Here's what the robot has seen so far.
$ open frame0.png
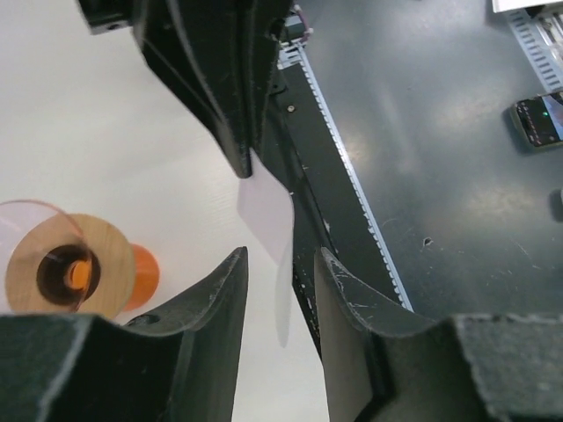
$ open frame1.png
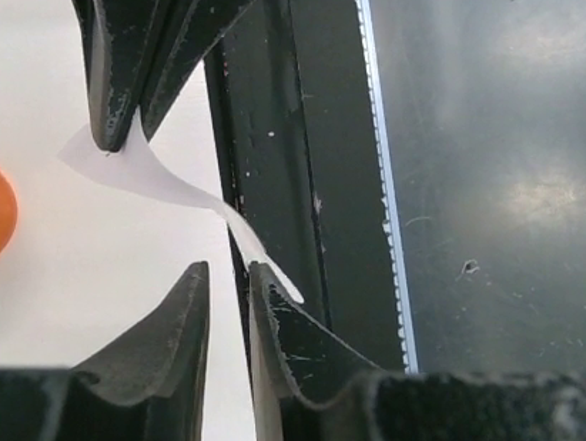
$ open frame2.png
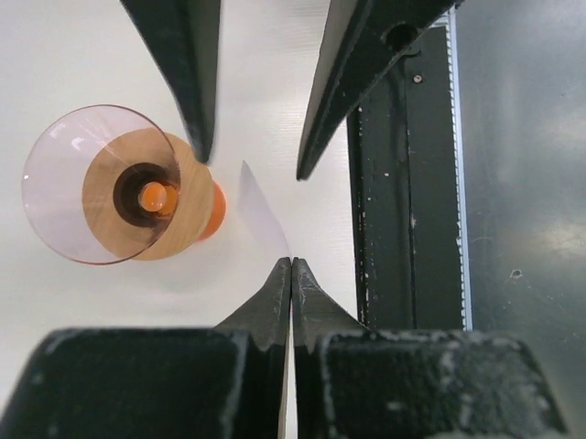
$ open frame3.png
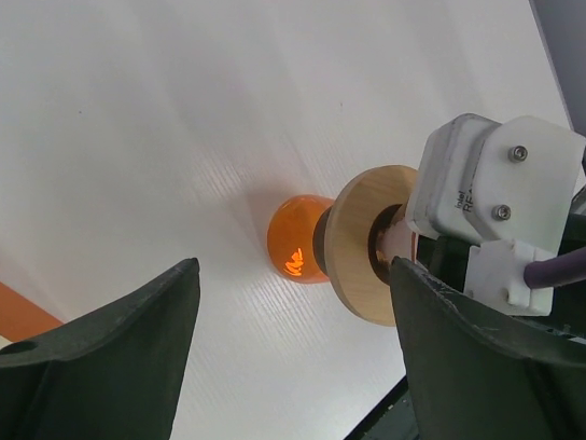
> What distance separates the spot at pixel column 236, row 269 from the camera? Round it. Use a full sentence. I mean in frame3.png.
The camera is separated from the spot at pixel column 236, row 269 by 16 inches.
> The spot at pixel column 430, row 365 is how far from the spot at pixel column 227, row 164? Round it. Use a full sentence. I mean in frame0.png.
The direct distance between the spot at pixel column 227, row 164 and the spot at pixel column 430, row 365 works out to 19 inches.
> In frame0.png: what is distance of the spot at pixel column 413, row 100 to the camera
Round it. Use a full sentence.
From the lens, the spot at pixel column 413, row 100 is about 21 inches away.
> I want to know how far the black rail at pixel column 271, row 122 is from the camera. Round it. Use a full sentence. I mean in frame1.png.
The range from the camera to the black rail at pixel column 271, row 122 is 18 inches.
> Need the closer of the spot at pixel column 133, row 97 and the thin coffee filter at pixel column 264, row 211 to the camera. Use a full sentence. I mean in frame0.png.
Out of the spot at pixel column 133, row 97 and the thin coffee filter at pixel column 264, row 211, closest to the camera is the thin coffee filter at pixel column 264, row 211.
